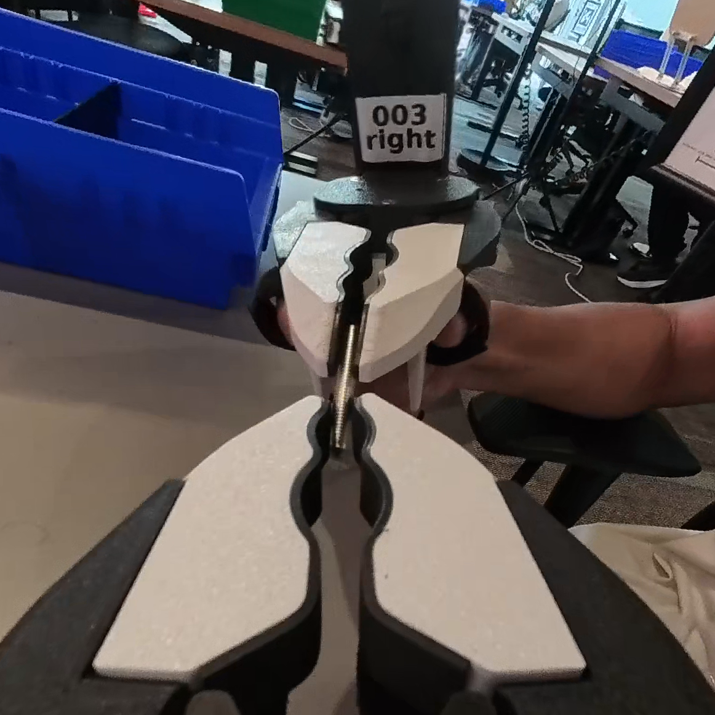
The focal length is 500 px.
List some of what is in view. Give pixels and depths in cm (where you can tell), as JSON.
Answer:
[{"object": "blue bin", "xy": [11, 154], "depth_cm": 30.0}, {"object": "bolt", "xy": [346, 397]}]

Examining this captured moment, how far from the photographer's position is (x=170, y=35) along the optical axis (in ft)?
7.69

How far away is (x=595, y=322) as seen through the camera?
0.40m

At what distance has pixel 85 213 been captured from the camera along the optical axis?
1.065 feet

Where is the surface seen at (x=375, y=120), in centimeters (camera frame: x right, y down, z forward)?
(0.7, -10.1, 24.2)

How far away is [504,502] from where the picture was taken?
0.286 feet

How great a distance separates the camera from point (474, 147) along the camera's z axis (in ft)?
13.83

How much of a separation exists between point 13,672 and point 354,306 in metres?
0.15

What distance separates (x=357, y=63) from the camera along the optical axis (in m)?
0.23

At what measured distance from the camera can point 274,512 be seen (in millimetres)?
84

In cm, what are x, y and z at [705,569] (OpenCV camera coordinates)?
(27.5, 17.1, 37.4)

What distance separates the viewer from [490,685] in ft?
0.18

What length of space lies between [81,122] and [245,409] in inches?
10.71
